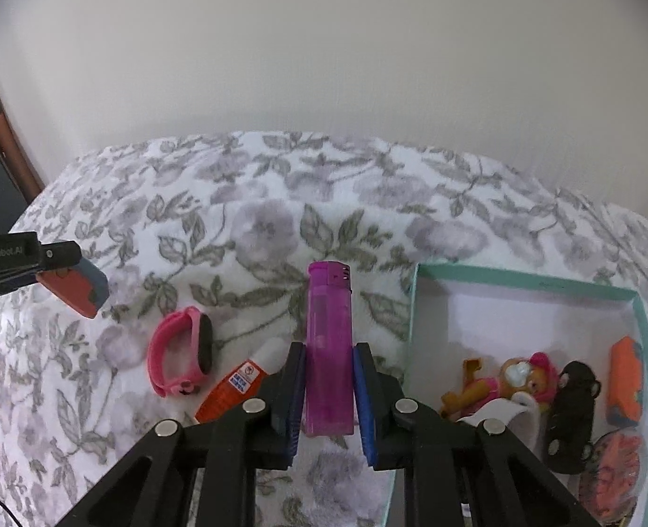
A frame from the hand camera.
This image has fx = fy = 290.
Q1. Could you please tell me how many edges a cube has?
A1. Twelve edges

Q2. So how far away from us is the purple lighter seen at (328, 343) in this picture?
A2. 11.9 cm

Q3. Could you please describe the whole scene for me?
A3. A black gripper is positioned around a purple lighter above a surface covered in pale fabric with a grey floral pattern. A pink wristband and an orange bottle with a white cap lie to the left, while a shallow box on the right holds a small toy figure, a black toy car and other little items. A plain, light-coloured wall is behind them.

Q4. what depth is the spot at pixel (297, 154) at
A4. 33.0 cm

Q5. What is the depth value of the pink wristband seen at (182, 353)?
A5. 18.7 cm

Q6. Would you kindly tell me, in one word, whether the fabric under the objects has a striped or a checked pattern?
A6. Floral

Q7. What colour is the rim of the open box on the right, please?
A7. Teal green

